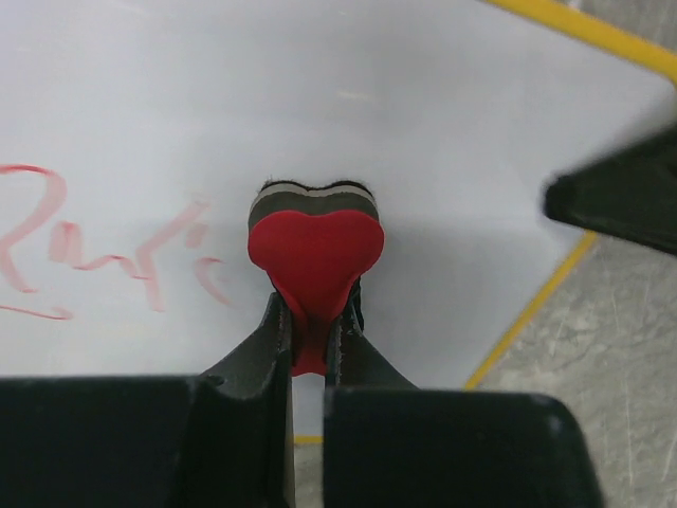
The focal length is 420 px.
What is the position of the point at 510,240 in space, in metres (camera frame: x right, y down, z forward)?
(0.060, -0.006, 0.144)

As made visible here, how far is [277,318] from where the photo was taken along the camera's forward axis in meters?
0.120

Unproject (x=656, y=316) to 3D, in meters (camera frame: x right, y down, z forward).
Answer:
(0.249, 0.047, 0.318)

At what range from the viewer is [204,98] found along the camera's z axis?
0.382 feet

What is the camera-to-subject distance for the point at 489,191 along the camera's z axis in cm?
13.2

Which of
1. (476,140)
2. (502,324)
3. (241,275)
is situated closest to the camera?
(476,140)

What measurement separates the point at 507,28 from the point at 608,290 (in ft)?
0.883

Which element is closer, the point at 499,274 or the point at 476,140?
the point at 476,140

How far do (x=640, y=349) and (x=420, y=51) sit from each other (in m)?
0.324

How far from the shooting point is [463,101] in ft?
0.375

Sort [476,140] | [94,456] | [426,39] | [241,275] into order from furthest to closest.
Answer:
[241,275], [476,140], [426,39], [94,456]

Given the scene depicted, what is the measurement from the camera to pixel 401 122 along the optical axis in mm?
116

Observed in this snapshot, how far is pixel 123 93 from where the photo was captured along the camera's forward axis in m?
0.114

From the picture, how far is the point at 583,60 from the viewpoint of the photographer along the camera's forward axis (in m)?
0.110

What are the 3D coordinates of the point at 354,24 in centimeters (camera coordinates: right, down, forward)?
(0.4, -5.5, 9.7)

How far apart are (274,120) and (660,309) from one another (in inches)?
13.59

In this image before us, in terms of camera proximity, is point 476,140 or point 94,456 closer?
point 94,456

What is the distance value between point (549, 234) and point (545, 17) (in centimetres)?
7.1

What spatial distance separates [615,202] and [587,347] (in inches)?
8.54

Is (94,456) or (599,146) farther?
(599,146)

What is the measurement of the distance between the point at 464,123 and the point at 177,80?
81 millimetres

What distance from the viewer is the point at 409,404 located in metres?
0.036

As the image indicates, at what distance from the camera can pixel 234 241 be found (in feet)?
0.466
